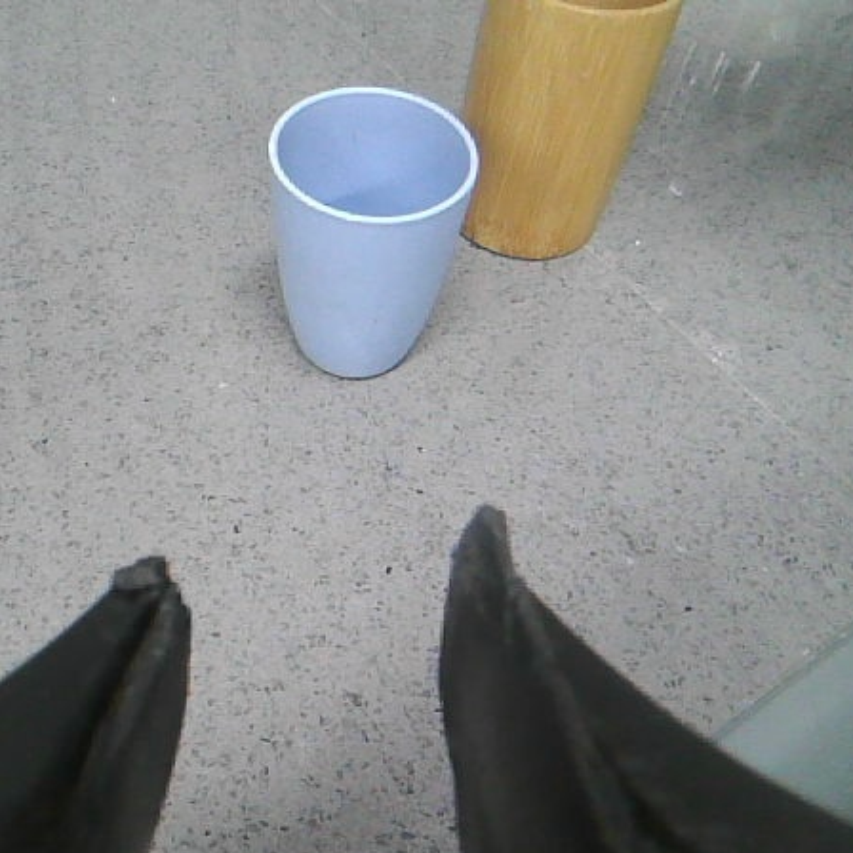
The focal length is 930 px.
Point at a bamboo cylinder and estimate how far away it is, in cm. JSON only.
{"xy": [560, 124], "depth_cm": 40.9}
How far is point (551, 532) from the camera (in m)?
0.378
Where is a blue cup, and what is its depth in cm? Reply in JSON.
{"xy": [370, 229], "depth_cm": 32.8}
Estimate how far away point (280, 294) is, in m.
0.449
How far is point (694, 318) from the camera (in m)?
0.454
